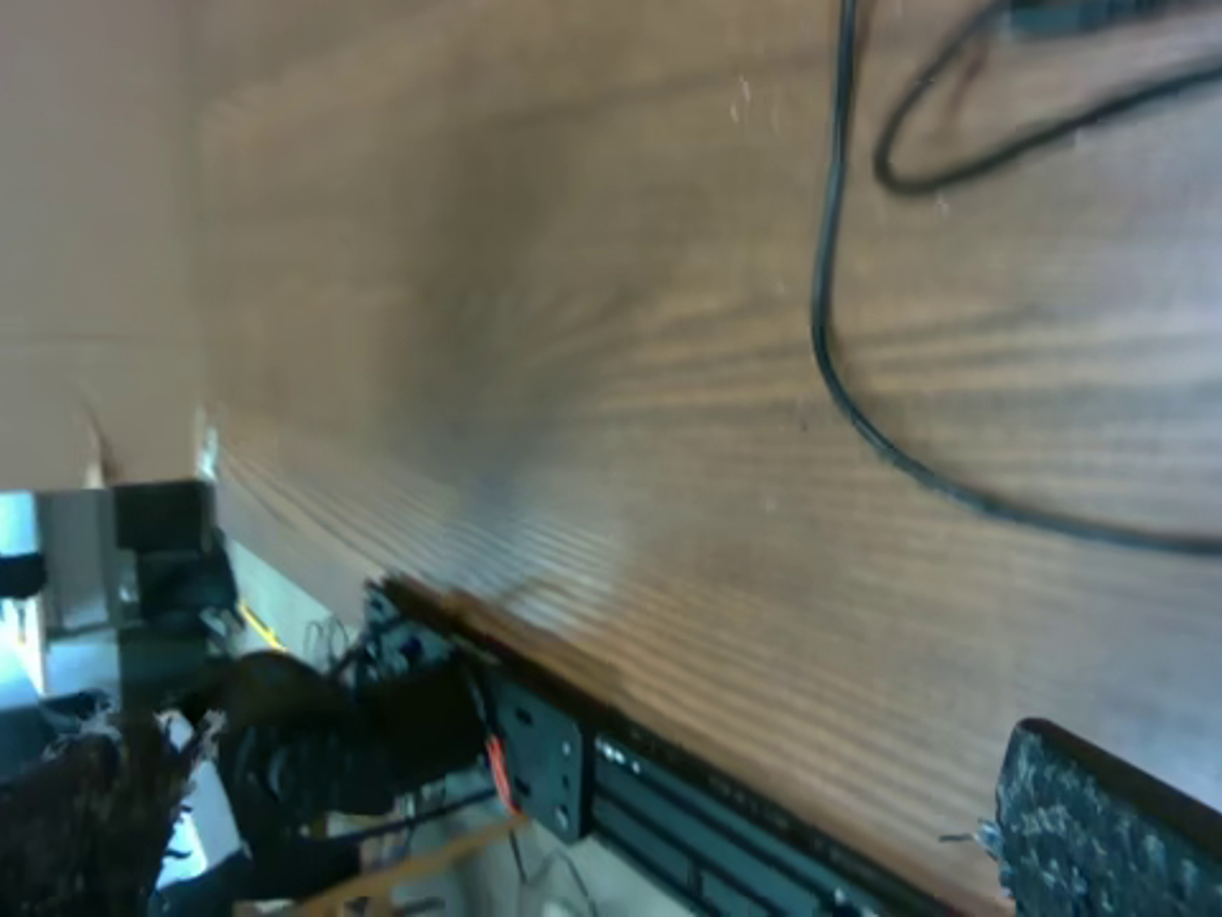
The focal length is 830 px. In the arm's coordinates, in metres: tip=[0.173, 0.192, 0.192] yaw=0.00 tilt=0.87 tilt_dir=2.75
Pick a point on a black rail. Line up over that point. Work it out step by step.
Black rail: at (635, 762)
Going straight down, the gripper lands at: (1138, 516)
Offset right in the image ≈ -0.185 m
Offset up in the image ≈ -0.142 m
Image right, in the arm's axes = (cos(yaw), sin(yaw)) = (cos(0.00), sin(0.00)) = (1.000, 0.000)
Image up, in the arm's axes = (-sin(yaw), cos(yaw)) = (0.000, 1.000)
Move = offset right * image right + offset up * image up = -0.185 * (1.000, 0.000) + (-0.142) * (0.000, 1.000) = (-0.185, -0.142) m
Goal = tip + move = (0.173, 0.192) + (-0.185, -0.142) = (-0.012, 0.050) m
Distance to move = sqrt((-0.185)^2 + (-0.142)^2) = 0.233 m
Lined up to begin with (within 0.02 m)? 0.233 >= 0.02, so no
